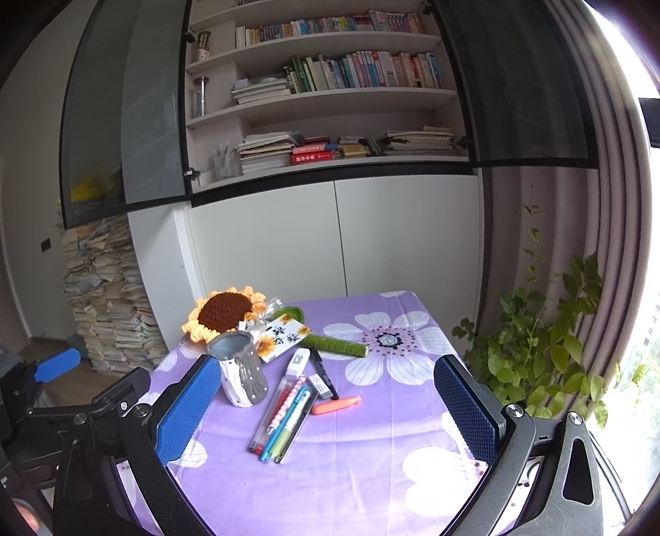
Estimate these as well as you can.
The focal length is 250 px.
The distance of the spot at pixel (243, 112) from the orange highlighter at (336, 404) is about 93.1cm.
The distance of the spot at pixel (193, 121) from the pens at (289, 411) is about 95.1cm.
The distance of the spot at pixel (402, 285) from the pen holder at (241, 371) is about 69.0cm.
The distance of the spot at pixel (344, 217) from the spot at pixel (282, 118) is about 55.0cm.
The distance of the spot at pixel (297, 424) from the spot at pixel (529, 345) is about 56.3cm.
